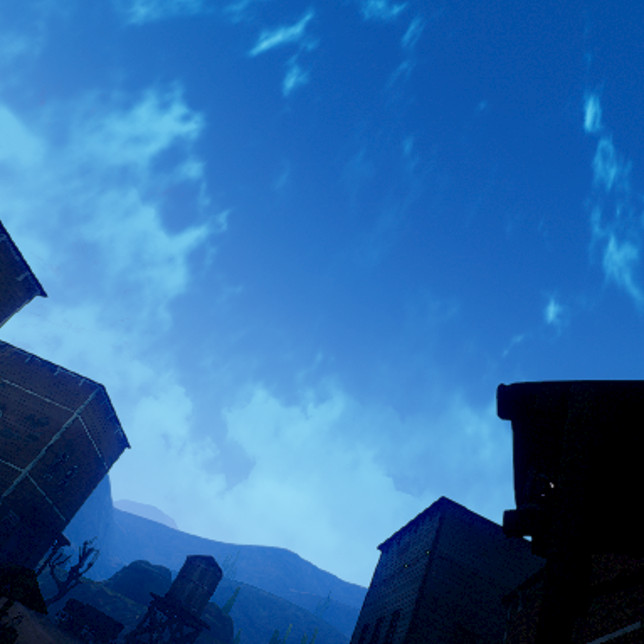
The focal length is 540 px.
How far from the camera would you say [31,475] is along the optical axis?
31326 mm

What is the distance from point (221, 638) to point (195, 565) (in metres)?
24.3

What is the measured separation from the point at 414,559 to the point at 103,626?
2043 cm

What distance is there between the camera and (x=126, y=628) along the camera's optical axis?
148ft

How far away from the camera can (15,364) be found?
3508 centimetres

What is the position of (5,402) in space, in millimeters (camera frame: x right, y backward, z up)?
(-18398, -33373, -4689)

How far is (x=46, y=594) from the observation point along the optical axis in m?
49.1

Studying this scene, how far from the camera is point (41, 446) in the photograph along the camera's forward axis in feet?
104

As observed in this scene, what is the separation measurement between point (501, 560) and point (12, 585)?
1628 cm

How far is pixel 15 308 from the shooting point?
2223 cm

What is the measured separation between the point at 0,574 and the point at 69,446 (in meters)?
22.4

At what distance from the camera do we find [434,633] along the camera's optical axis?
1870 centimetres

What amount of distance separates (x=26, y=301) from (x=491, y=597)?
70.2ft

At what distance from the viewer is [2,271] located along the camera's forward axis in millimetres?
21265

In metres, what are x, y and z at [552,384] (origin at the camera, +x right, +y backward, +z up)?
(1.70, -3.83, -0.45)

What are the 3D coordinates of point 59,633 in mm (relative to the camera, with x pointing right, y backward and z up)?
(-12484, -27490, -14989)

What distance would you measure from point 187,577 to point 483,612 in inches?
799

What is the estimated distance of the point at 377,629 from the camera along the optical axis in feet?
73.5
